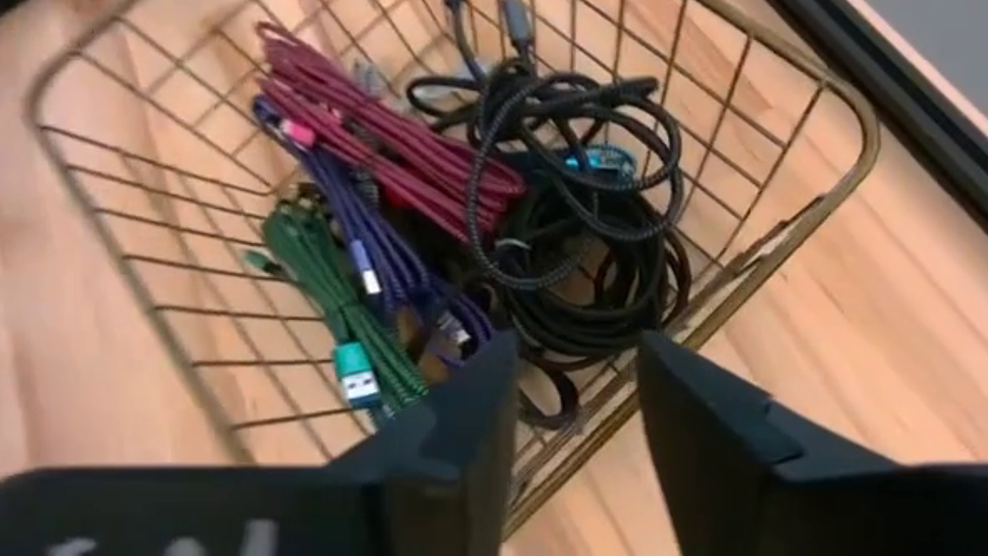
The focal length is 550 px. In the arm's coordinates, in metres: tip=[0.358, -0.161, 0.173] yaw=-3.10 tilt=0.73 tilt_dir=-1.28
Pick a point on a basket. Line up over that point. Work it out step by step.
Basket: at (176, 173)
Going straight down, the gripper lands at: (630, 411)
Offset right in the image ≈ -0.300 m
Offset up in the image ≈ 0.163 m
Image right, in the arm's axes = (cos(yaw), sin(yaw)) = (cos(-3.10), sin(-3.10)) = (-0.999, -0.042)
Image up, in the arm's axes = (-sin(yaw), cos(yaw)) = (0.042, -0.999)
Move = offset right × image right + offset up × image up = -0.300 × (-0.999, -0.042) + 0.163 × (0.042, -0.999) = (0.307, -0.150) m
Target = tip + move = (0.358, -0.161) + (0.307, -0.150) = (0.665, -0.311) m
Length of the move = √(0.307² + (-0.150)²) = 0.342 m
Lined up to begin with (within 0.02 m)? 0.342 ≥ 0.02, so no
